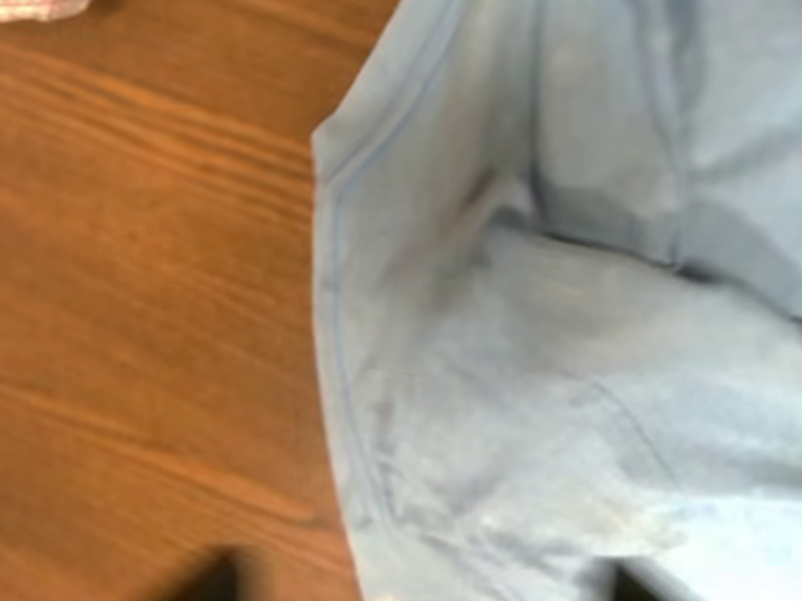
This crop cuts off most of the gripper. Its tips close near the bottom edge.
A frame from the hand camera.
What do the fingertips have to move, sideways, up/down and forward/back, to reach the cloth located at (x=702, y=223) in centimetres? 9.1 cm to the right / 1.2 cm up / 14.4 cm forward.
